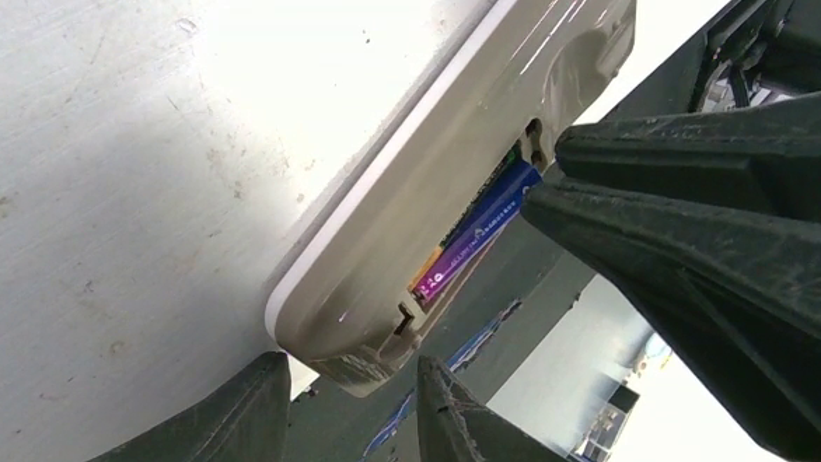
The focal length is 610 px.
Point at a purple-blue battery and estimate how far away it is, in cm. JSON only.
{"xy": [496, 207], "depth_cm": 14.6}
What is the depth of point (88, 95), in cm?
8.4
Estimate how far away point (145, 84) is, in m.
0.090
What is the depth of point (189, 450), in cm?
8.5
